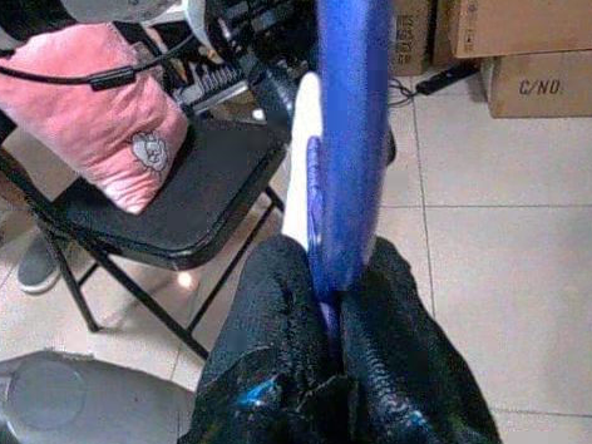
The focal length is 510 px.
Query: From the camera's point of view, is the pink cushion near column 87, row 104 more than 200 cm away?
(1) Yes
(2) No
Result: 2
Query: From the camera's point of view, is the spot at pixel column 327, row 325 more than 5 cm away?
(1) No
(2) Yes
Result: 2
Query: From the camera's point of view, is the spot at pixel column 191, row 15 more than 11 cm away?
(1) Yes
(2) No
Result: 1
